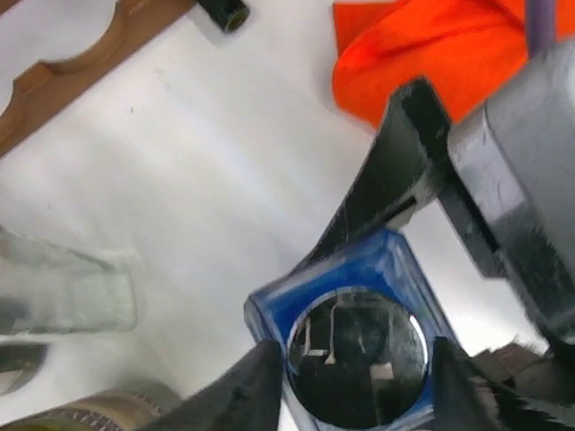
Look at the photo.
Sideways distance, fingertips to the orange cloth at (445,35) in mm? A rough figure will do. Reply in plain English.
Estimate: 66 mm right.
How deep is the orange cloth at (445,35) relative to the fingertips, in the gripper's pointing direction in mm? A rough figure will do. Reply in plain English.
311 mm.
